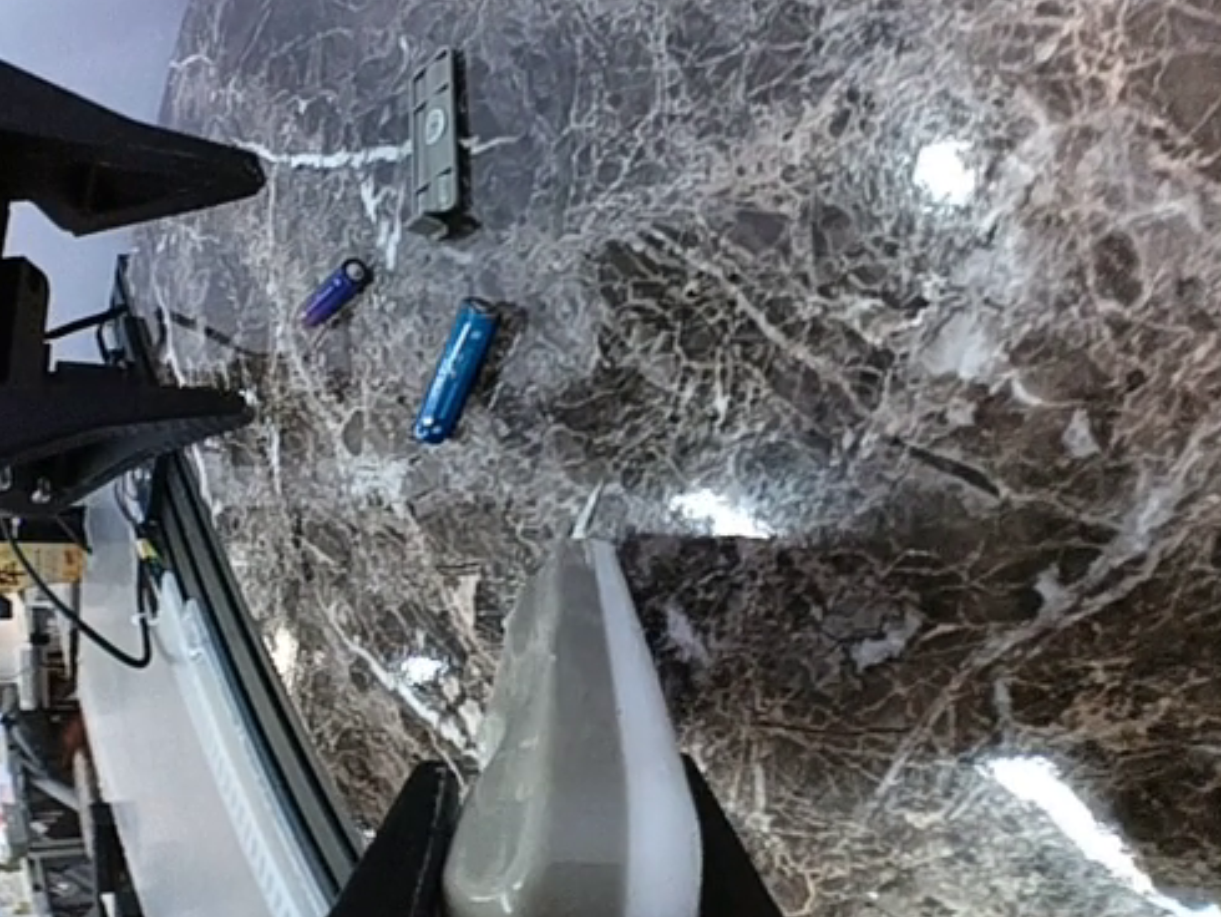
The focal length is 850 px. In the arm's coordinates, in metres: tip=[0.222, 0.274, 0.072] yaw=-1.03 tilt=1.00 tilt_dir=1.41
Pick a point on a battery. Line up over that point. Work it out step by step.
Battery: at (472, 332)
Where the gripper would land: (846, 689)
Error right in the picture ≈ -0.104 m
Error up in the picture ≈ 0.075 m
Picture right, in the arm's axes = (cos(yaw), sin(yaw)) = (cos(-1.03), sin(-1.03)) = (0.515, -0.857)
Picture up, in the arm's axes = (-sin(yaw), cos(yaw)) = (0.857, 0.515)
Move = error right × picture right + error up × picture up = -0.104 × (0.515, -0.857) + 0.075 × (0.857, 0.515) = (0.011, 0.128) m
Goal = tip + move = (0.222, 0.274) + (0.011, 0.128) = (0.233, 0.402) m
Distance to move = √(0.011² + 0.128²) = 0.128 m
Lined up already (within 0.02 m)? 0.128 ≥ 0.02, so no
